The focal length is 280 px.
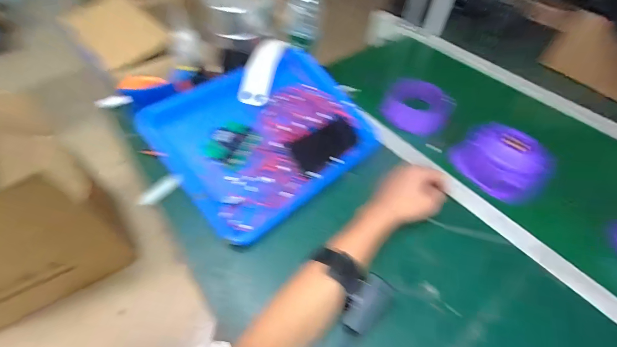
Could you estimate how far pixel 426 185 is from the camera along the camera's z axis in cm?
43.4

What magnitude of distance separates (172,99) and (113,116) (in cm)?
23.6

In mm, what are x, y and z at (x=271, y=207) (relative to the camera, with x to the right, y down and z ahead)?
(-57, 53, 434)

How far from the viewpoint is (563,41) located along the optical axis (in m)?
0.76

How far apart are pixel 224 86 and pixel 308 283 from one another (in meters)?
0.35

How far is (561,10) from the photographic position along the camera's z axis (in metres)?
0.75

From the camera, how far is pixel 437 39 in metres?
0.87

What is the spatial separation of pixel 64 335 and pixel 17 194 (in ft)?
1.77

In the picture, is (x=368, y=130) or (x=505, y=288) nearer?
(x=505, y=288)

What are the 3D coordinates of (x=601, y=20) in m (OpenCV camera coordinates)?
(0.707, -0.368, 0.683)

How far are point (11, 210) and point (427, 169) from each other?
3.235 feet

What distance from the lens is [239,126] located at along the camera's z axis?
0.48 metres

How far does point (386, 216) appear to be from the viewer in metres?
0.39

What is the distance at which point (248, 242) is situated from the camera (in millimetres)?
403

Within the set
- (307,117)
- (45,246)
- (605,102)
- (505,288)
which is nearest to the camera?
(505,288)

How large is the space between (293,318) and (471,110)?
1.06 metres

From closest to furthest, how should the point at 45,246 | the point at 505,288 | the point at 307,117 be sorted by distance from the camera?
the point at 505,288, the point at 307,117, the point at 45,246

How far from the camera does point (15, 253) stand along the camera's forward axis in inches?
31.30

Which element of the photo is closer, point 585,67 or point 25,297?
point 585,67

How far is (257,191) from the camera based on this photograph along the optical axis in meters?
0.45

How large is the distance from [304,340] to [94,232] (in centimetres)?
94.2

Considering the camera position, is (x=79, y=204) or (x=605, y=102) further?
(x=79, y=204)

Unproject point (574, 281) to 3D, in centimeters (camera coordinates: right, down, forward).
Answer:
(38.6, 15.7, 41.1)
